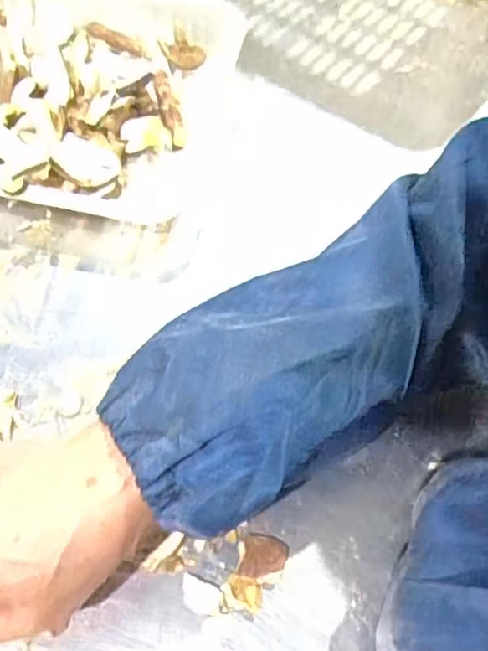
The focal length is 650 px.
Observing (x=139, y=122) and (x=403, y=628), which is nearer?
(x=403, y=628)

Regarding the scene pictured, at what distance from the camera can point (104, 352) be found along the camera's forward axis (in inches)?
15.56

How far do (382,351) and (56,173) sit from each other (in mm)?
261

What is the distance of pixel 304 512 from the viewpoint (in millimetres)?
345

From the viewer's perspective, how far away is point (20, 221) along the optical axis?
0.441m

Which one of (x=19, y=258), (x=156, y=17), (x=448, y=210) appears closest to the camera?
(x=448, y=210)

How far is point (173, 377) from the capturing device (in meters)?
0.269

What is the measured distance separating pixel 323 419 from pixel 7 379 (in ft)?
0.681

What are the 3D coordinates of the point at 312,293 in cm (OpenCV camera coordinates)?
(2.9, -1.3, 28.7)

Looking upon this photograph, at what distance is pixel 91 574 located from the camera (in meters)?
0.264

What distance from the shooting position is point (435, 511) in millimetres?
271

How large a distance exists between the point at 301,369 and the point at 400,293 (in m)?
0.054

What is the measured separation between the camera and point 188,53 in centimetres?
50.5

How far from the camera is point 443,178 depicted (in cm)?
29.5

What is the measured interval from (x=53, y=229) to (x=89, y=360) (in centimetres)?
10.3

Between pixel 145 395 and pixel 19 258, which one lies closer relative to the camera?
pixel 145 395

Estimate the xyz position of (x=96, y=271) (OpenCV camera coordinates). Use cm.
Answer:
(-9.5, -3.4, 42.4)

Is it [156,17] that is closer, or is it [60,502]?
[60,502]

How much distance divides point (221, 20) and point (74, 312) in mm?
269

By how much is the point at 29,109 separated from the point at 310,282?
25.6cm

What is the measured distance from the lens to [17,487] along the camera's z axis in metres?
0.272

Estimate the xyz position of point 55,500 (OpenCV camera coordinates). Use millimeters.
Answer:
(-79, 73, 265)

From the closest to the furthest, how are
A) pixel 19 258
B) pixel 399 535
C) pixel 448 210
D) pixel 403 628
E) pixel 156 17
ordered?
1. pixel 403 628
2. pixel 448 210
3. pixel 399 535
4. pixel 19 258
5. pixel 156 17
